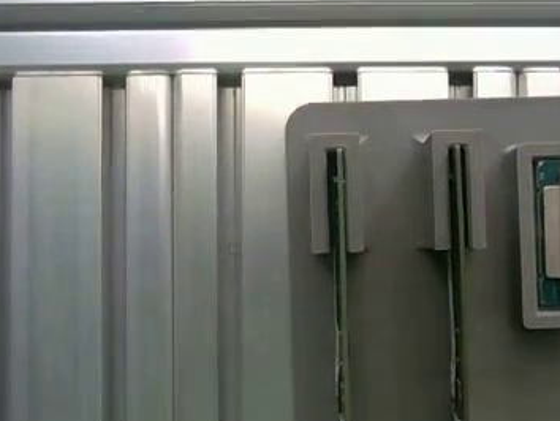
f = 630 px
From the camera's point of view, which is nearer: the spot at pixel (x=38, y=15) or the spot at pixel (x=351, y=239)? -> The spot at pixel (x=351, y=239).
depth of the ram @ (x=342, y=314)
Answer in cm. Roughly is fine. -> About 18 cm.
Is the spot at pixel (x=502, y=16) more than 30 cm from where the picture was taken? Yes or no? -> No.
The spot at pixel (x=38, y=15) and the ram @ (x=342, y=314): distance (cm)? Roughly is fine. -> About 15 cm.
